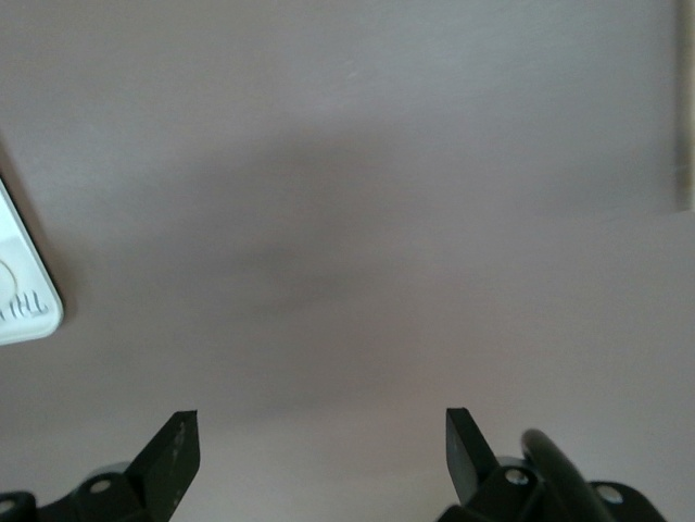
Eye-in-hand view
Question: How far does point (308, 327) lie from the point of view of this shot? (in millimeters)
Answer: Around 406 millimeters.

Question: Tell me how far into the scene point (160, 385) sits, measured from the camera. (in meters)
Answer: Somewhere near 0.443 meters.

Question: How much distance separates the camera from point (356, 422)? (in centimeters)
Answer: 44.2 centimeters or so.

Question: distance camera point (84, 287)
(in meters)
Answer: Somewhere near 0.407 meters.

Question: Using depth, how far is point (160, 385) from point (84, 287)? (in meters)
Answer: Just about 0.126 meters.

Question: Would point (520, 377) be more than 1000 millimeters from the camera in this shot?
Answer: no

